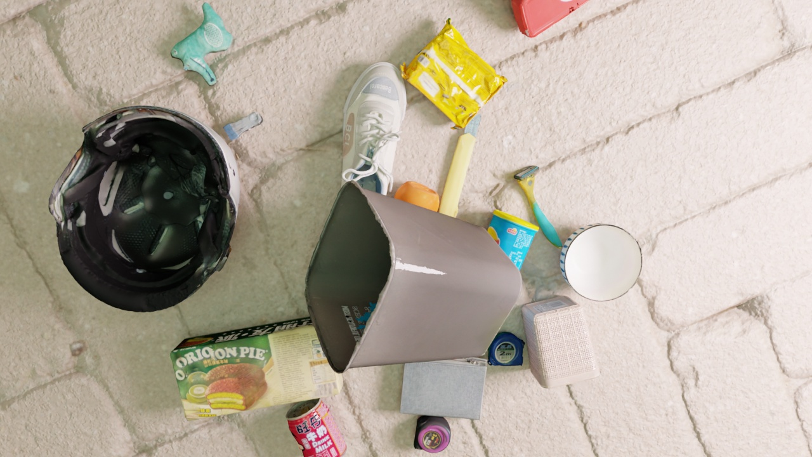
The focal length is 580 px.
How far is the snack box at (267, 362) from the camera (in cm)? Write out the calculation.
Opposite edges: (182, 404), (342, 375)
True size ≈ 24.8 cm
Apparent size = √((342 − 182)² + (404 − 375)²) = 163 px
Depth = focal length × true size / apparent size = 580 × 24.8 / 163 = 88.2 cm
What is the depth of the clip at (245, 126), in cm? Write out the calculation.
Opposite edges: (226, 134), (260, 114)
True size ≈ 5.7 cm
Apparent size = √((260 − 226)² + (134 − 114)²) = 39 px
Depth = focal length × true size / apparent size = 580 × 5.7 / 39 = 84.8 cm
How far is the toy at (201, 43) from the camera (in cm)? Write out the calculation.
Opposite edges: (221, 17), (184, 70)
True size ≈ 9.1 cm
Apparent size = √((221 − 184)² + (70 − 17)²) = 65 px
Depth = focal length × true size / apparent size = 580 × 9.1 / 65 = 81.2 cm
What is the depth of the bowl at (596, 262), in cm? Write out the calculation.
Opposite edges: (559, 262), (642, 262)
True size ≈ 12.5 cm
Apparent size = 642 − 559 = 83 px
Depth = focal length × true size / apparent size = 580 × 12.5 / 83 = 87.3 cm
